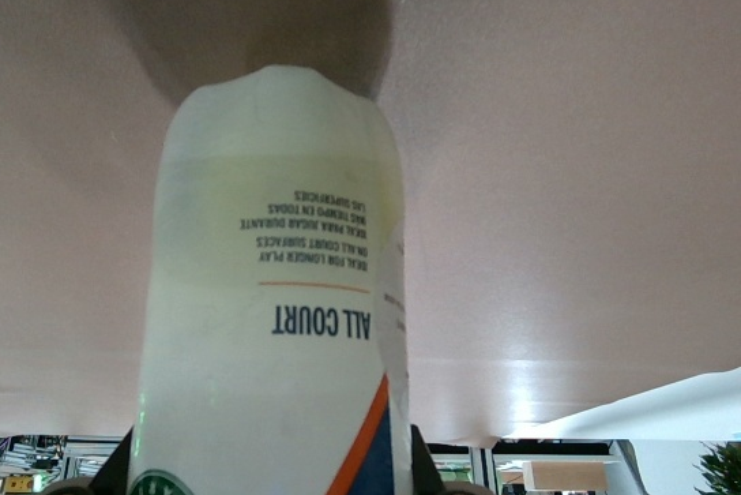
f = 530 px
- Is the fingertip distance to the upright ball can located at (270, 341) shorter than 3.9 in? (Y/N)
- Y.
